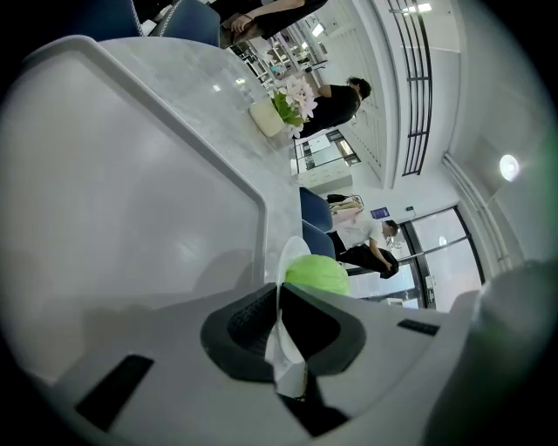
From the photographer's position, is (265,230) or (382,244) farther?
(382,244)

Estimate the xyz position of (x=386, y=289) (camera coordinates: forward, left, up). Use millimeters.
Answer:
(2377, -2543, -1612)

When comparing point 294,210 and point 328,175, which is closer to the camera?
point 294,210

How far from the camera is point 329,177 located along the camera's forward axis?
3.764 meters

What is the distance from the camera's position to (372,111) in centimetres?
223.0

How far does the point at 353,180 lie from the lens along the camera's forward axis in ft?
12.438

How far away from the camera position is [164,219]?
0.101 meters

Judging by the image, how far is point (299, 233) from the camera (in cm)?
46.6

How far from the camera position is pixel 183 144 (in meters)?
0.130

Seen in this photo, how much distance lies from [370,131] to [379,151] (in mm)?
726

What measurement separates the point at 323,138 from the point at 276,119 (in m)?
6.554

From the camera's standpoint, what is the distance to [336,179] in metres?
3.616

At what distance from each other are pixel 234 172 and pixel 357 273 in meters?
3.589

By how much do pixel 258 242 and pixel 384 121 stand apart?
340.9 cm

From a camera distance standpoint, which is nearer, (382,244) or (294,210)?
(294,210)

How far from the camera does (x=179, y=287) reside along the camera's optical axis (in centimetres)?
9.8

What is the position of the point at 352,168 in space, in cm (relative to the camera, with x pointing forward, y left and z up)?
(405.0, -257.9, 183.3)
